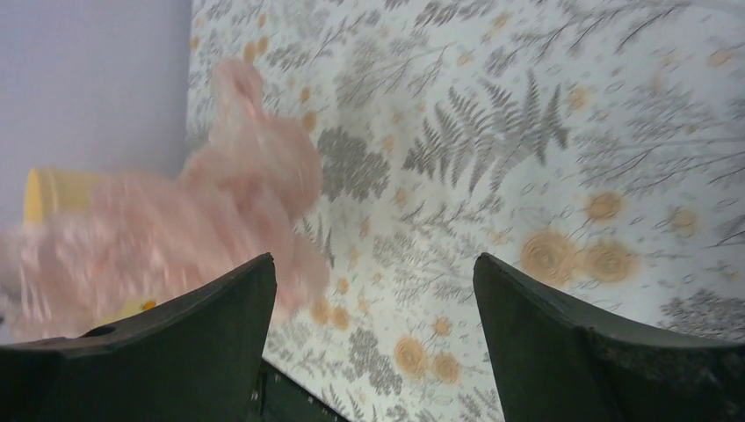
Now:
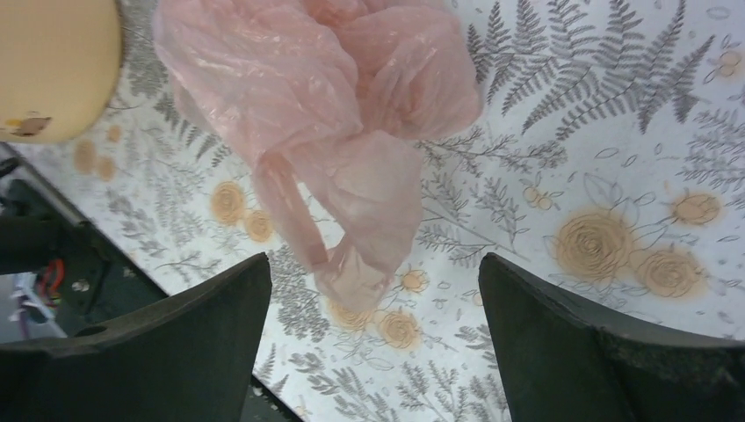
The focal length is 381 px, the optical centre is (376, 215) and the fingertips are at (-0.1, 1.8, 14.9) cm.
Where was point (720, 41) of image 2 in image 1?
[564, 86]
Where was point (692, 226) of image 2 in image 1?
[607, 220]
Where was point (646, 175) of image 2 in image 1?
[559, 194]
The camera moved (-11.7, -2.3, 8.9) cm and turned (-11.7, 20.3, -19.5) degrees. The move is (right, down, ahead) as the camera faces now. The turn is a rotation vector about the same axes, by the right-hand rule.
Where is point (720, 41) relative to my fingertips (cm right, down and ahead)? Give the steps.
Same point in image 1: (564, 86)
Lens distortion: small
With the camera's turn undone = (564, 86) rotated by (11.7, -20.3, 19.5) degrees = (467, 62)
Shift in x = 467 − 720 = -253 px
Pixels from centre = 467 − 376 = 91 px
Depth = (focal length × move right − pixels from centre × move ahead) ÷ shift = (381 × (-11.7) − 91 × 8.9) ÷ (-253) = (-4457.7 − 809.9) ÷ (-253) = -5267.6 ÷ (-253) = 20.8 cm
Right of the camera ≈ 19.0 cm
Down from the camera ≈ -9.6 cm
From the fingertips = (right, down, depth) − fingertips = (19.0, -9.6, 20.8) − (-0.1, 1.8, 14.9) = (19.1, -11.4, 5.9) cm
Between the fingers? no
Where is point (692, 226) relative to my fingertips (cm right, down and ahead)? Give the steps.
Same point in image 1: (607, 220)
Lens distortion: small
With the camera's turn undone = (607, 220) rotated by (11.7, -20.3, 19.5) degrees = (451, 193)
Shift in x = 451 − 692 = -241 px
Pixels from centre = 451 − 376 = 75 px
Depth = (focal length × move right − pixels from centre × move ahead) ÷ shift = (381 × (-11.7) − 75 × 8.9) ÷ (-241) = (-4457.7 − 667.5) ÷ (-241) = -5125.2 ÷ (-241) = 21.3 cm
Right of the camera ≈ 18.0 cm
Down from the camera ≈ 0.6 cm
From the fingertips = (right, down, depth) − fingertips = (18.0, 0.6, 21.3) − (-0.1, 1.8, 14.9) = (18.1, -1.2, 6.4) cm
Between the fingers? no
